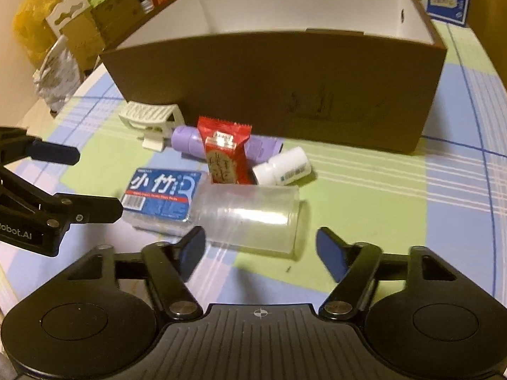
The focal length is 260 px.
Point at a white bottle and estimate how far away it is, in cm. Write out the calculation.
Position in the image: (291, 165)
Edges: (257, 181), (307, 157)
Size in the image = sqrt((307 - 257)**2 + (181 - 157)**2) = 55 px
Real size ~ 4.7 cm
Distance from the camera = focal length * real size / size in the image = 260 * 4.7 / 55 = 22.2 cm
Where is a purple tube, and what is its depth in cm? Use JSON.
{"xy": [185, 140], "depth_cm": 25.9}
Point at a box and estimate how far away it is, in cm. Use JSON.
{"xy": [271, 50], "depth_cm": 18.6}
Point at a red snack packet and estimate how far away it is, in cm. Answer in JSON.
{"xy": [224, 138], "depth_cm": 21.0}
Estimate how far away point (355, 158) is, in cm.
23.9
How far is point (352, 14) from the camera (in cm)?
34.3
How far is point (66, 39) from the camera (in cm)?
84.1
